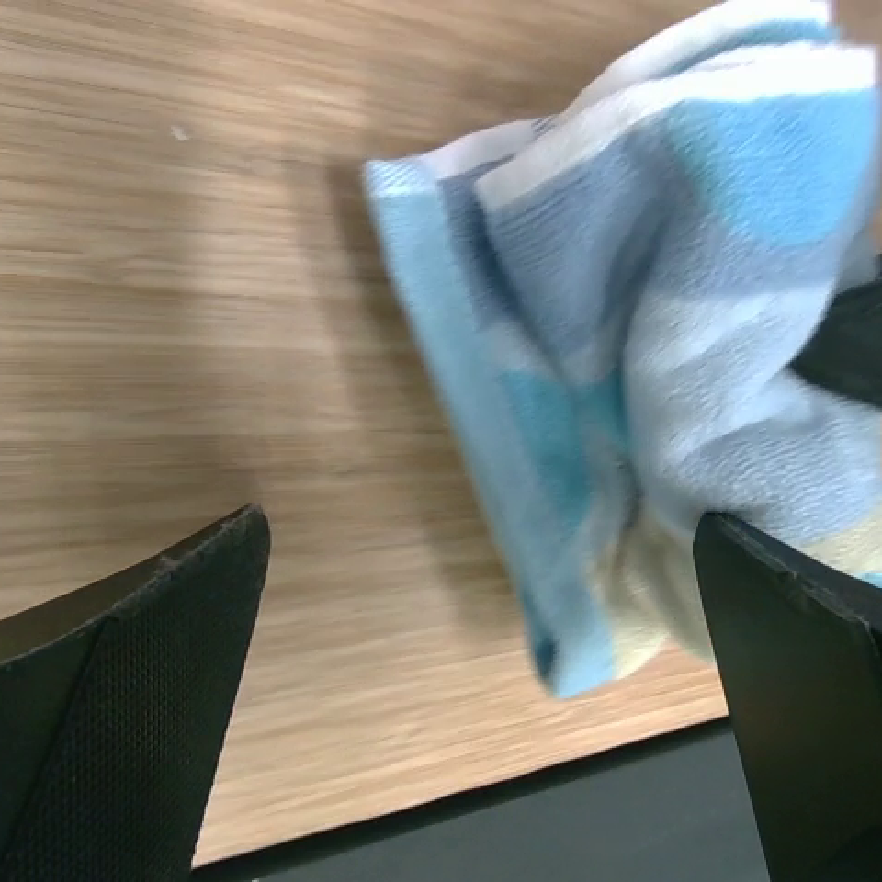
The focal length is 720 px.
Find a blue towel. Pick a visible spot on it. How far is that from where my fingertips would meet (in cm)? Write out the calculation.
Where the fingertips would meet: pixel (487, 533), depth ~ 14.9 cm
Blue towel: pixel (618, 267), depth ~ 13.6 cm
Forward = object depth - fingertip depth = 13.6 - 14.9 = -1.3 cm
Right of the fingertips ~ 2.5 cm
Down from the fingertips ~ -5.2 cm
Distance = sqrt(forward**2 + right**2 + down**2) = sqrt((-1.3)**2 + 2.5**2 + (-5.2)**2) = 5.9 cm
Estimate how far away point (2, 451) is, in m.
0.127
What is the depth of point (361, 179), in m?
0.147
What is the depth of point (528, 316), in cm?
14.7
